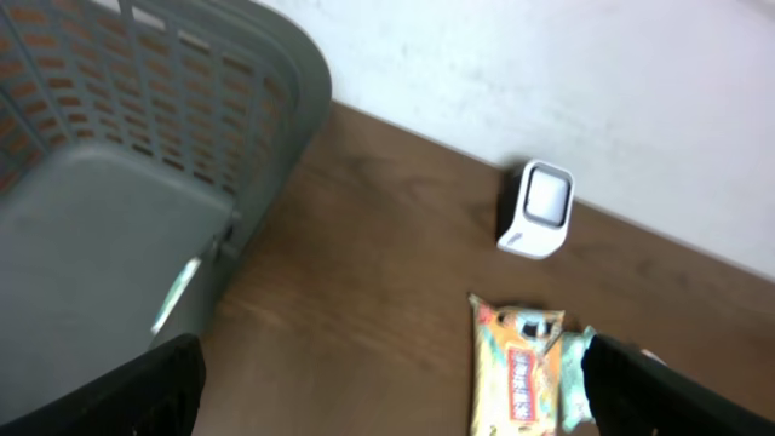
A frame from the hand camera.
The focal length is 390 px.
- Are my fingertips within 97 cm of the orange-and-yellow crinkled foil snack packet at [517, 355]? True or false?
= true
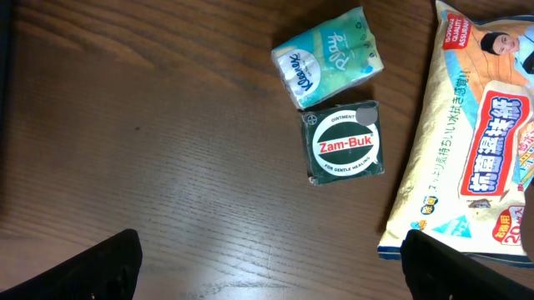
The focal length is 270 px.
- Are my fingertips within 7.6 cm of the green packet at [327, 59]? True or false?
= false
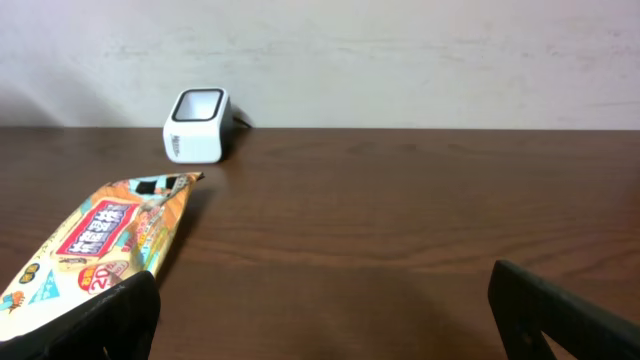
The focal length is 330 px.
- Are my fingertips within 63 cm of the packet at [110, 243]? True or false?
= true
